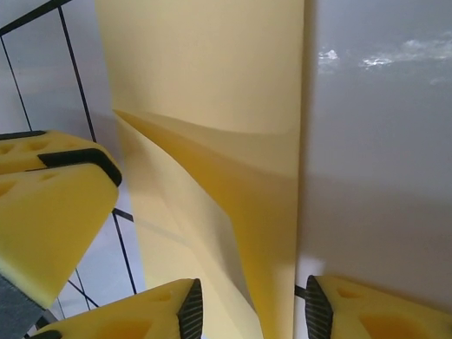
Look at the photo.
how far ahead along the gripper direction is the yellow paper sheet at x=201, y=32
3.4 cm
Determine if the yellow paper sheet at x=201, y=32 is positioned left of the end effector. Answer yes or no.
Yes
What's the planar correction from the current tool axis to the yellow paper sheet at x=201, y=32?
1.5 cm to the left and 6.4 cm up
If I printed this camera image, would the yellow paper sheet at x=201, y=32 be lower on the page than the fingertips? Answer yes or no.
No
